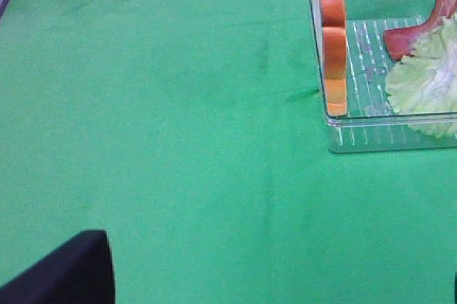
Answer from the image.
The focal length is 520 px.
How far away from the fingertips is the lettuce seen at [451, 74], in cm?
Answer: 37.5 centimetres
